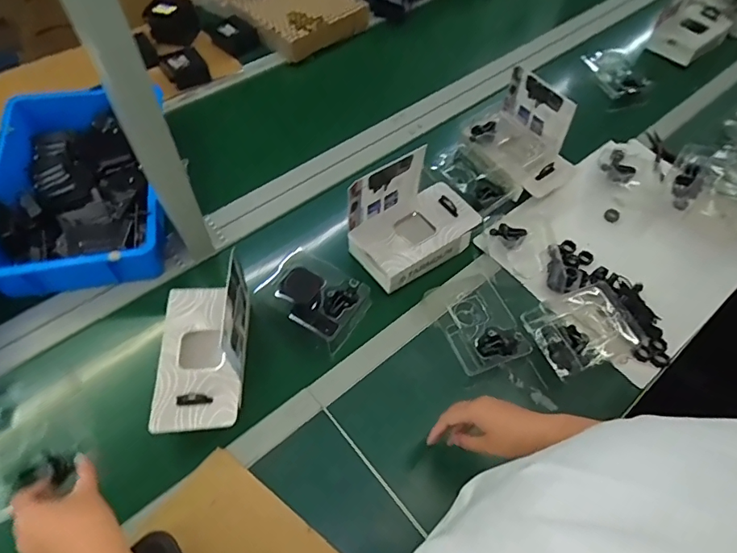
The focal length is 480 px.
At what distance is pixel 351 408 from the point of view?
0.809 m

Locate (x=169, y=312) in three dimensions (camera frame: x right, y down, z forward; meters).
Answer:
(-0.303, 0.055, 0.731)

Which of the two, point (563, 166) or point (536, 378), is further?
point (563, 166)

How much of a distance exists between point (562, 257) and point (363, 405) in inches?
16.93

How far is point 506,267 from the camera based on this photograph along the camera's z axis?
2.819 ft

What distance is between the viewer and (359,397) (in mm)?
809

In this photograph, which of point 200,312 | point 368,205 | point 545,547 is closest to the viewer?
point 545,547

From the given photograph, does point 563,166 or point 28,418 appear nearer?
point 28,418

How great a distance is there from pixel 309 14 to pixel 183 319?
893 mm

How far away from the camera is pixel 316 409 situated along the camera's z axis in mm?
714

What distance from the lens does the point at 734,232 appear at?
93.9 cm

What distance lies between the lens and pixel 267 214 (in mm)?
1355

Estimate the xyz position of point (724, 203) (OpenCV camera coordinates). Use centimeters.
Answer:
(70.0, -14.4, 94.2)

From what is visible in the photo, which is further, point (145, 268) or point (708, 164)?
point (708, 164)

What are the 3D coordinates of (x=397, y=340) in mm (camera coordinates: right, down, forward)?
(49, 106, 794)

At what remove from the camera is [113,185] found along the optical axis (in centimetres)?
85.6

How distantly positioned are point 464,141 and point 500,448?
2.107 ft

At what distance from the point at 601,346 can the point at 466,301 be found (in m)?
0.211

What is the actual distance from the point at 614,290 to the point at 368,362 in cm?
43.9

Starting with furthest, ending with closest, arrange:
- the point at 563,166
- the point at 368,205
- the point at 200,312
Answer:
the point at 563,166 → the point at 368,205 → the point at 200,312

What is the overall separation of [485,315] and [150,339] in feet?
1.839

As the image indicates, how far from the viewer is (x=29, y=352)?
80.7 cm

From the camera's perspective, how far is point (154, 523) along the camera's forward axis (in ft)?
1.920
